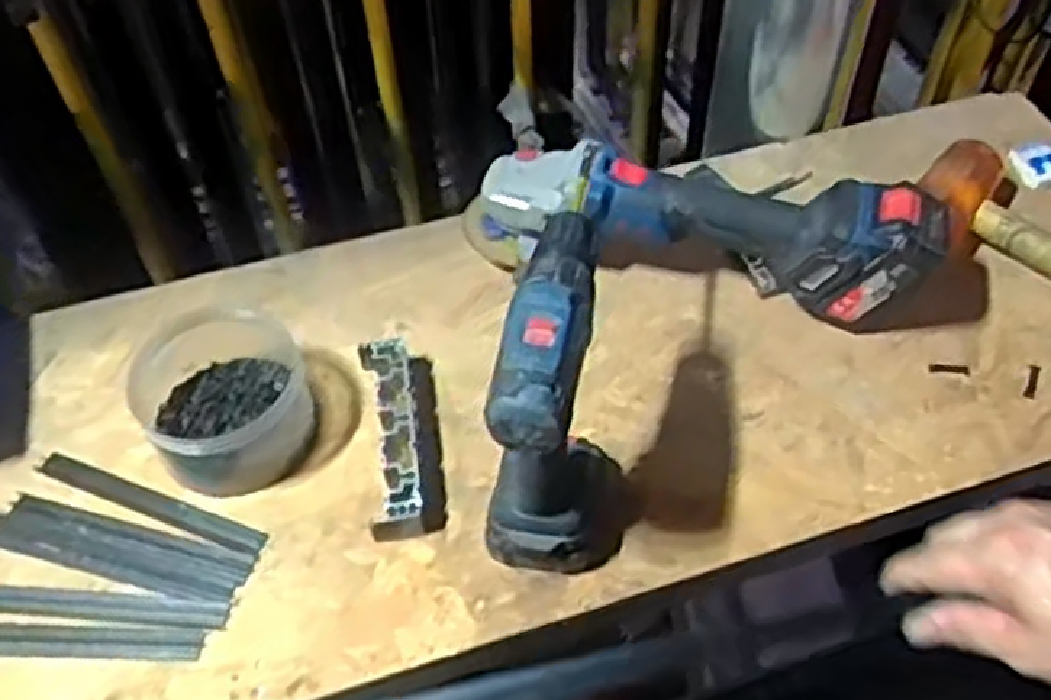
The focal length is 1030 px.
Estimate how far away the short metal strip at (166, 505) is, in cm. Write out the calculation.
Edge pixels: (43, 460), (263, 546)
Real span ≈ 16.6 cm
Apparent span = √((263 − 43)² + (546 − 460)²) = 236 px
Depth = focal length × real span / apparent span = 1030 × 16.6 / 236 = 72.4 cm
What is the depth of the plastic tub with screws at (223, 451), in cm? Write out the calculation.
Edge pixels: (127, 401), (315, 401)
Real span ≈ 13.6 cm
Apparent span = 315 − 127 = 188 px
Depth = focal length × real span / apparent span = 1030 × 13.6 / 188 = 74.5 cm
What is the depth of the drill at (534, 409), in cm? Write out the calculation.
Edge pixels: (554, 213), (552, 572)
Real span ≈ 22.8 cm
Apparent span = √((554 − 552)² + (572 − 213)²) = 359 px
Depth = focal length × real span / apparent span = 1030 × 22.8 / 359 = 65.4 cm
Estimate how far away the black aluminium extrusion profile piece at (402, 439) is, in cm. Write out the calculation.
Edge pixels: (395, 337), (410, 537)
Real span ≈ 14.6 cm
Apparent span = √((410 − 395)² + (537 − 337)²) = 201 px
Depth = focal length × real span / apparent span = 1030 × 14.6 / 201 = 74.8 cm
